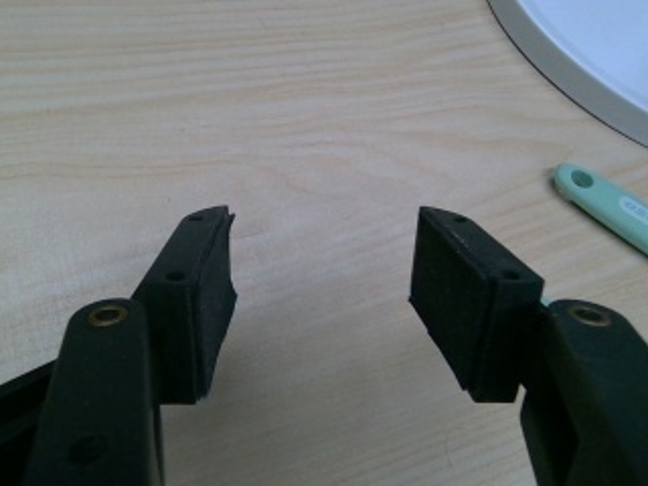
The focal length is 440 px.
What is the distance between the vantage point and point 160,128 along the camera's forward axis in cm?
14.5

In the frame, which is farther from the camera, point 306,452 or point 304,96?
point 304,96

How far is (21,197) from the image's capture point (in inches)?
4.87

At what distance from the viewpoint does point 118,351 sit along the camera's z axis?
2.40 inches

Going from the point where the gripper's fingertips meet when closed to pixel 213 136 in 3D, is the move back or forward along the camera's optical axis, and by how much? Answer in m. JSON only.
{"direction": "forward", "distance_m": 0.034}

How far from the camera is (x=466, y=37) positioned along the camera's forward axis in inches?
7.92

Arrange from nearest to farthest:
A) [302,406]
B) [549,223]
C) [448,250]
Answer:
[448,250]
[302,406]
[549,223]

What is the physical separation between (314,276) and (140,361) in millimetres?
76

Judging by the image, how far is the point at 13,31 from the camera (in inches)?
5.97

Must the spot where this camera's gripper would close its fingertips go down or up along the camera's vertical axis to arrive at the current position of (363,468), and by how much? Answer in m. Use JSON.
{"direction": "down", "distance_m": 0.049}

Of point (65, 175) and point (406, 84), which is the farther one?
point (406, 84)

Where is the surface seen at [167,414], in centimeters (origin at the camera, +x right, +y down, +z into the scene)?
(-3.9, 4.3, 10.6)

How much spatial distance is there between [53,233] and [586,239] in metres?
0.17

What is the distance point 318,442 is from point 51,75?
147 millimetres

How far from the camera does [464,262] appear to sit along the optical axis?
84 millimetres

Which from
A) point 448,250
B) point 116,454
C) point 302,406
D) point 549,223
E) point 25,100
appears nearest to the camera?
point 116,454

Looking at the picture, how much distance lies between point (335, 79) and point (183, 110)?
0.06 metres

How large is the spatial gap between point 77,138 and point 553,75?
7.54 inches

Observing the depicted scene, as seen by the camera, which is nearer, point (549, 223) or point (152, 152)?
point (152, 152)

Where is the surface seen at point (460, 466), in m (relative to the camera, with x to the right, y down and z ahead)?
(0.035, 0.058, 0.116)

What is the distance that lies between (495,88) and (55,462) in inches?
7.74

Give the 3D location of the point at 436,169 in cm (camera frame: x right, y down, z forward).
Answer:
(4.0, -2.7, 16.1)

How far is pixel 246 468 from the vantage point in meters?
0.10

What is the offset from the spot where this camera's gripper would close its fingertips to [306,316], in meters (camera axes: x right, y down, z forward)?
(-0.007, 0.014, 0.012)

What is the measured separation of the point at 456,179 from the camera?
161 mm

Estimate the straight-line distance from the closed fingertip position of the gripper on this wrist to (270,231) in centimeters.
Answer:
3.1

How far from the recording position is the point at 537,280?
0.08 metres
